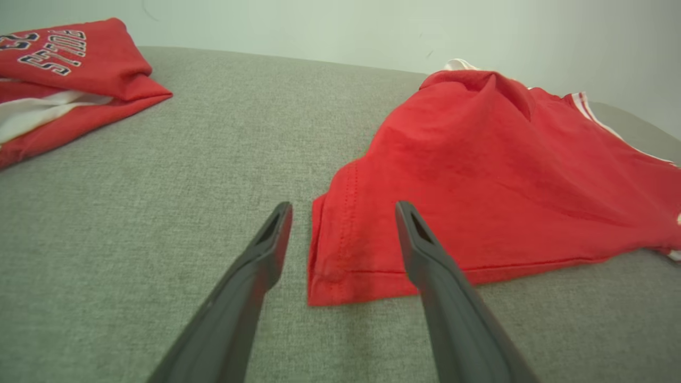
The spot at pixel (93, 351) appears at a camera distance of 0.106 meters.
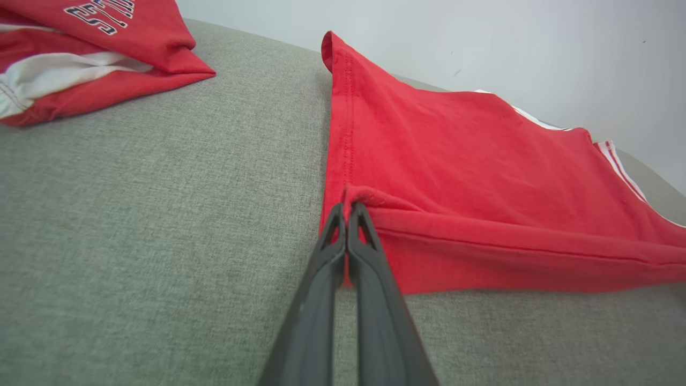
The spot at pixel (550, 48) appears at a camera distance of 0.516 meters.
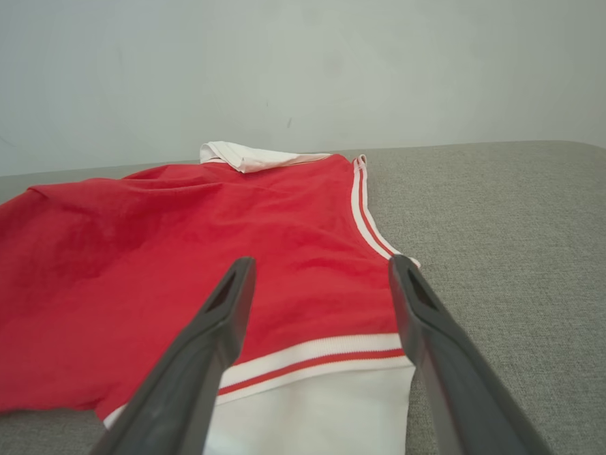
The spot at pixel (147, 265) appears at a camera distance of 0.248 meters.
